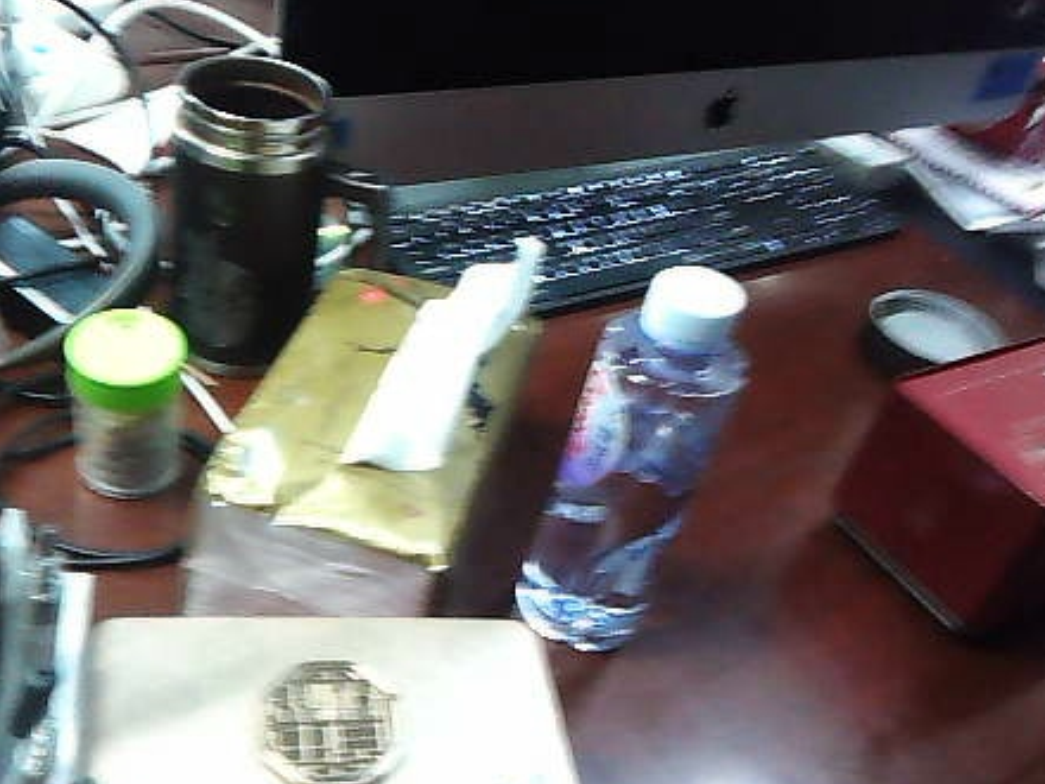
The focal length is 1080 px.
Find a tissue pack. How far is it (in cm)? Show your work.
Position in the image: (300, 535)
Edges: (238, 423), (471, 505)
Apparent span = √((471 - 238)² + (505 - 423)²) = 247 px
True span ≈ 9.9 cm
Distance from the camera = focal length · true span / apparent span = 1080 · 9.9 / 247 = 43.3 cm
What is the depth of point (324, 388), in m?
0.457
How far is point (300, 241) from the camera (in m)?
0.560
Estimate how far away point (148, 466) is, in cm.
50.8
